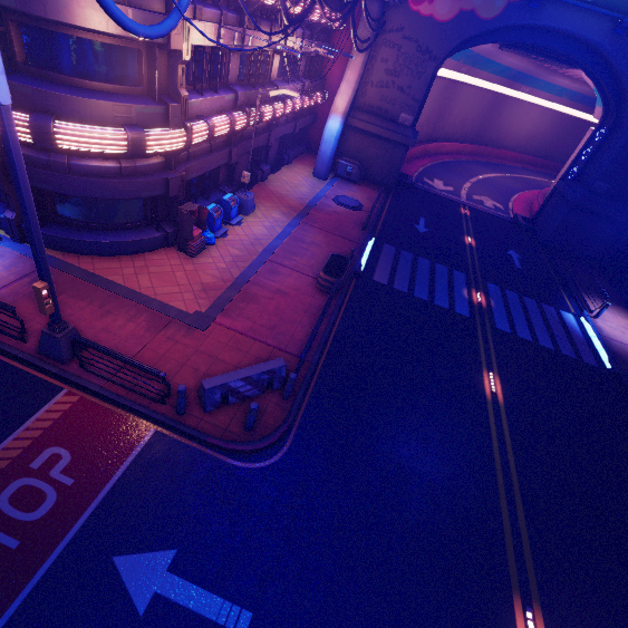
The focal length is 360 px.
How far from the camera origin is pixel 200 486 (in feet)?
27.3

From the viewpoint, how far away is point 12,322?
1011 cm

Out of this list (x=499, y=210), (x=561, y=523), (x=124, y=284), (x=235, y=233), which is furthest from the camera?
(x=499, y=210)

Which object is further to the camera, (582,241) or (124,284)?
(582,241)

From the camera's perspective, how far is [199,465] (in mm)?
8685

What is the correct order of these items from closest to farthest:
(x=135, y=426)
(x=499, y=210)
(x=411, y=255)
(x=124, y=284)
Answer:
(x=135, y=426) < (x=124, y=284) < (x=411, y=255) < (x=499, y=210)

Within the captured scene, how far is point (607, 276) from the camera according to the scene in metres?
26.3

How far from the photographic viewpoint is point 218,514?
26.2ft

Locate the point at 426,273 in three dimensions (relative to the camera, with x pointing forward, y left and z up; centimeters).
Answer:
(1977, -615, 219)

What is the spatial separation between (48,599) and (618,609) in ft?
41.2

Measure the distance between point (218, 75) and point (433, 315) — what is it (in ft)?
45.0

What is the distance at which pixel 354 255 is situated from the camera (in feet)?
61.5

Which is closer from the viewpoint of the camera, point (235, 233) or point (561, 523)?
point (561, 523)

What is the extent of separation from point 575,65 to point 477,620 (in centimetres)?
3403

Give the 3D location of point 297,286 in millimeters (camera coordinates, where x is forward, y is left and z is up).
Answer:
(15282, 742, 1185)

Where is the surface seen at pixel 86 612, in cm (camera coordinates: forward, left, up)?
(622, 406, -532)

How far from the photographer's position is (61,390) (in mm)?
9170

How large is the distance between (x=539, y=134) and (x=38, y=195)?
214 feet

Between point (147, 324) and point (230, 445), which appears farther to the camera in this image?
point (147, 324)

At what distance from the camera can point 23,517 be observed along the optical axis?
6995mm

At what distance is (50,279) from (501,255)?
83.0 ft

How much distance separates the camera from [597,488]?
453 inches

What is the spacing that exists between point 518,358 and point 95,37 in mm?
18839
